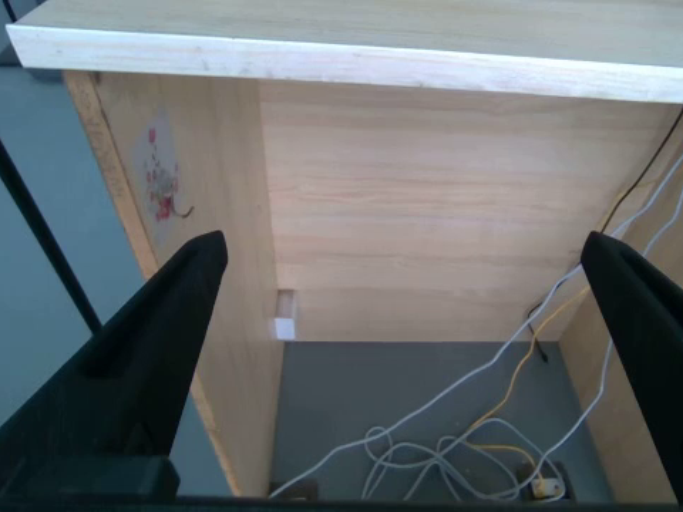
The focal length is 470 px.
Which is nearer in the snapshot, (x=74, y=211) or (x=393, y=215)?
(x=393, y=215)

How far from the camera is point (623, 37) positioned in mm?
252

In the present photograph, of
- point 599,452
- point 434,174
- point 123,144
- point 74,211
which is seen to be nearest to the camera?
point 123,144

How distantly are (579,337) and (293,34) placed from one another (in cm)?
108.3

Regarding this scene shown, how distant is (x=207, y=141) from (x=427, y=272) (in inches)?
25.93

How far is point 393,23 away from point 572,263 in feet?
3.04

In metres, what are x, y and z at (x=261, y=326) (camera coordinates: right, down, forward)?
(-0.138, 0.125, 0.820)

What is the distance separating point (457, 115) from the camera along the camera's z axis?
764 mm

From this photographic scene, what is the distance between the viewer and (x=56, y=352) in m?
1.07

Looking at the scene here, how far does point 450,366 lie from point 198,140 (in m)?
0.90

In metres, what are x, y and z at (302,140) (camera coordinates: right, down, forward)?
(-0.064, -0.189, 0.788)

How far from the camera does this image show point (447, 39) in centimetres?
23.4

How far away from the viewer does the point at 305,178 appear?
843 mm

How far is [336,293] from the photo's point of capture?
106.1cm

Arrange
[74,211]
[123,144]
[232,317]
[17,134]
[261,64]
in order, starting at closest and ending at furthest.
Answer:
[261,64] < [123,144] < [232,317] < [74,211] < [17,134]

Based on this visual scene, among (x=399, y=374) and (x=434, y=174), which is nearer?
(x=434, y=174)

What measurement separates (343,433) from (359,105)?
699mm

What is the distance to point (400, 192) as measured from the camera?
2.852 ft

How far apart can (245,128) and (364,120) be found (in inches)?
8.34

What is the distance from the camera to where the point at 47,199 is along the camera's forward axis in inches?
49.48

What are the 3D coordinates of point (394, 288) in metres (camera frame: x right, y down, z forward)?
(0.121, 0.076, 1.055)

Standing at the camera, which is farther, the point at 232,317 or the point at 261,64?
the point at 232,317

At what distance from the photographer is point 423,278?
1.03 m
